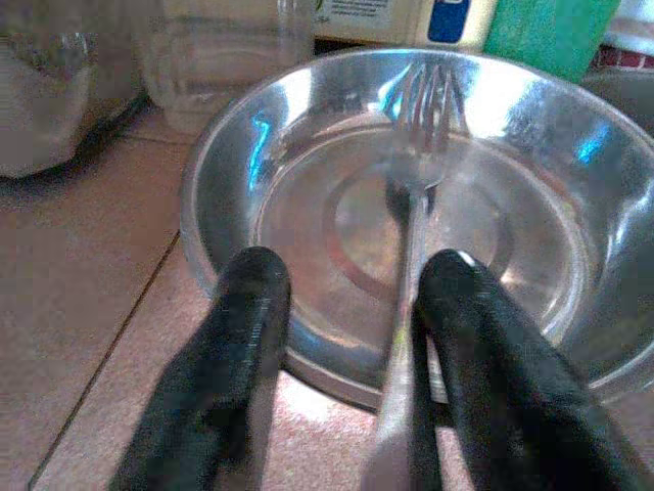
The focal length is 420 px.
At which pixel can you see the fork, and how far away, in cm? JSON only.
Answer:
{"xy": [414, 205], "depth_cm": 18.6}

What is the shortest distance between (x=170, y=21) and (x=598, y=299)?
211 mm

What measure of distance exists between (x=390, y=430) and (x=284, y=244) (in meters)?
0.10

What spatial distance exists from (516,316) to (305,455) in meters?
0.07

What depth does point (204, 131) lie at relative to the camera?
0.535 ft

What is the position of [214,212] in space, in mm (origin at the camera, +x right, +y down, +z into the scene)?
(-44, -13, 154)

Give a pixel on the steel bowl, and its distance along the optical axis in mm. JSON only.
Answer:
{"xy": [225, 184], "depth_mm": 165}

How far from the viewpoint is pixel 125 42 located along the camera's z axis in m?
0.18

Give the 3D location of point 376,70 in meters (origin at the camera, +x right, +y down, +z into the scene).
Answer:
(0.023, -0.088, 0.203)

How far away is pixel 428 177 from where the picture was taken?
0.642 ft

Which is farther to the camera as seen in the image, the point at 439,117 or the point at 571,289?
the point at 439,117

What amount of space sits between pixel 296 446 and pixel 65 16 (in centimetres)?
17.1

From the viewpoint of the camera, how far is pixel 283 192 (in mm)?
187

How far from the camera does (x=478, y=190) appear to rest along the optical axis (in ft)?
0.63

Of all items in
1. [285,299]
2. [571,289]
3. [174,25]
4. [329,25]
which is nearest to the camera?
[285,299]

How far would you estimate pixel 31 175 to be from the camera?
0.18 m

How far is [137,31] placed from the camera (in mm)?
180

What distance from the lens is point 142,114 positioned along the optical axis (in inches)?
8.41

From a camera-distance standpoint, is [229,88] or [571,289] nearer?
[571,289]
